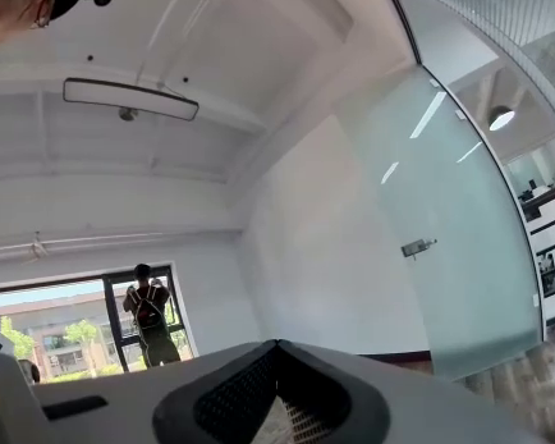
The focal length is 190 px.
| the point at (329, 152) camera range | 1.87 m |
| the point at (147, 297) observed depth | 1.68 m |
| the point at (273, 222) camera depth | 2.43 m |
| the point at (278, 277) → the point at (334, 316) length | 0.87 m |
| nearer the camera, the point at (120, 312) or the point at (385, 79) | the point at (385, 79) |
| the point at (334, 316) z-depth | 1.81 m |
